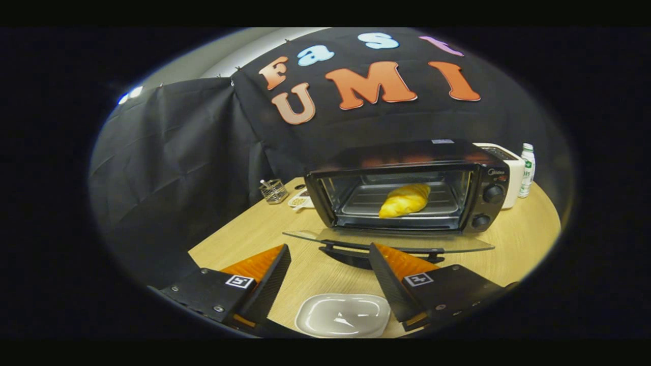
| line length the surface at x=258, y=115 to the surface at x=214, y=205 (cm) | 69.7 |
| the surface at x=286, y=180 camera distance (cm) | 112.1 |
| how much farther the surface at x=258, y=115 is than the surface at x=242, y=235 (cm) | 41.5 |
